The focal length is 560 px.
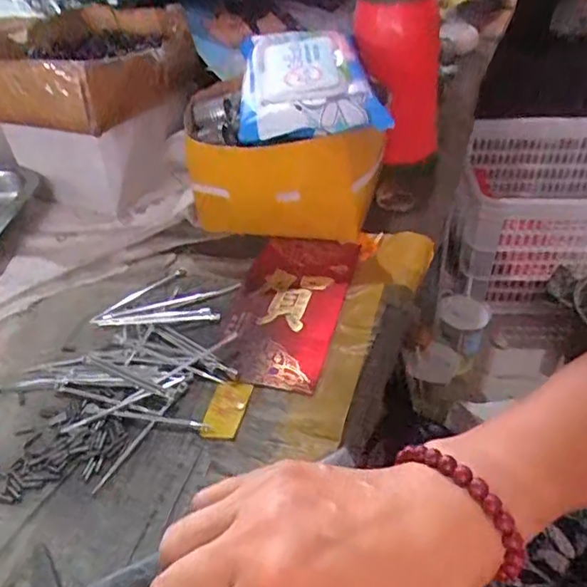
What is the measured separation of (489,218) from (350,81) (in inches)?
32.40

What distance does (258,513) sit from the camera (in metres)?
0.223

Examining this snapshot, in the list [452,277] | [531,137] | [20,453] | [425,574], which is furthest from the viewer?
[531,137]

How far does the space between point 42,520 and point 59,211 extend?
1.138 ft

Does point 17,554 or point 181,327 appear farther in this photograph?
point 181,327

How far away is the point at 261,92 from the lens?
0.448 metres

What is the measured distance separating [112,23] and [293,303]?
0.383 m

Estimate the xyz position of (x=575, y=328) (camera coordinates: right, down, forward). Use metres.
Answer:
(0.633, 0.079, 1.262)

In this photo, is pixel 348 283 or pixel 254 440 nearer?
pixel 254 440

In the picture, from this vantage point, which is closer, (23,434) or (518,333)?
(23,434)

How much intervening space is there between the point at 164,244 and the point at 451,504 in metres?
0.364

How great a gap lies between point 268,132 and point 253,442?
0.730ft

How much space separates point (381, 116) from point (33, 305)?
32.2 centimetres

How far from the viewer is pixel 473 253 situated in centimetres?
117.1

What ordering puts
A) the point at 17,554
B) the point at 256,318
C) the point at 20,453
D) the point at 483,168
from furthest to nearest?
the point at 483,168
the point at 256,318
the point at 20,453
the point at 17,554

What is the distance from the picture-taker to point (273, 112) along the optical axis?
42.2 cm

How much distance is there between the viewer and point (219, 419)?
36.2cm

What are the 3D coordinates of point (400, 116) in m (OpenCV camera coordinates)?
(0.105, -0.175, 0.556)

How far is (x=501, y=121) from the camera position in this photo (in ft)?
5.049

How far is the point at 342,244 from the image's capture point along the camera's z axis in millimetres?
486

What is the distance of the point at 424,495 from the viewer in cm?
23.1

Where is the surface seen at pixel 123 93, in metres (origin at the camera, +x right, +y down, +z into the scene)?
(-0.143, -0.169, 0.474)

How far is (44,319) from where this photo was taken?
0.464 m
